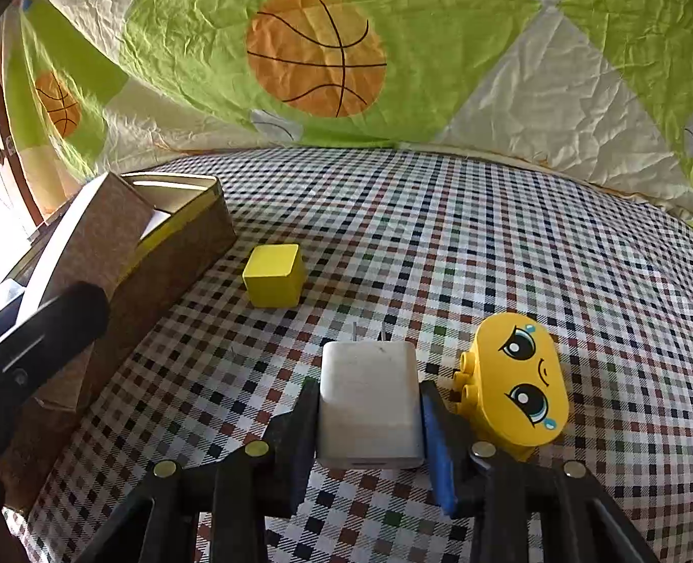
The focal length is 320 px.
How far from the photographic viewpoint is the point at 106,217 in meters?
0.077

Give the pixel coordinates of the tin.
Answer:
(195, 221)

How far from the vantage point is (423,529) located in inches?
3.47

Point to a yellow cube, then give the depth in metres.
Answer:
(272, 275), 0.163 metres

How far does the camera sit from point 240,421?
128 mm

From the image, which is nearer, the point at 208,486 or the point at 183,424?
the point at 208,486

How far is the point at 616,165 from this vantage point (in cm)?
24.7

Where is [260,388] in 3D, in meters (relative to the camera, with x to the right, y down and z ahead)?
(-0.042, 0.050, 0.140)

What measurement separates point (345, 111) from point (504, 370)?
1.011ft

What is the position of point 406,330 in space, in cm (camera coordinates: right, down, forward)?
(3.1, 2.6, 16.0)

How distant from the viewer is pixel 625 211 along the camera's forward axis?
243mm

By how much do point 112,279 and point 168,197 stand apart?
0.696 feet

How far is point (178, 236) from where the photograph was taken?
0.585ft

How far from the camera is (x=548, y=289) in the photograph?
17.3 centimetres

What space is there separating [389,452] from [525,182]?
1.012 feet

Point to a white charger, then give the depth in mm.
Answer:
(369, 403), 100 mm

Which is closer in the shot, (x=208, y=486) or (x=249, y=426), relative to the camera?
(x=208, y=486)

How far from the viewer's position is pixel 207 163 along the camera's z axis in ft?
1.250

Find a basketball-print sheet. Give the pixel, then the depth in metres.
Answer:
[312, 53], 0.265 metres

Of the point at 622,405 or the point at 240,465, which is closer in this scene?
the point at 240,465

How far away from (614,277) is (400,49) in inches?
11.16
